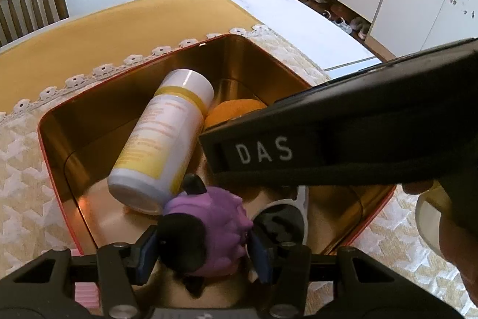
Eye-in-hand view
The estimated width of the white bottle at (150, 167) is 1.6 inches.
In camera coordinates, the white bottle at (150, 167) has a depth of 6.2 inches.
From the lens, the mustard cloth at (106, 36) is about 12.6 inches away.
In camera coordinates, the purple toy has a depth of 5.0 inches.
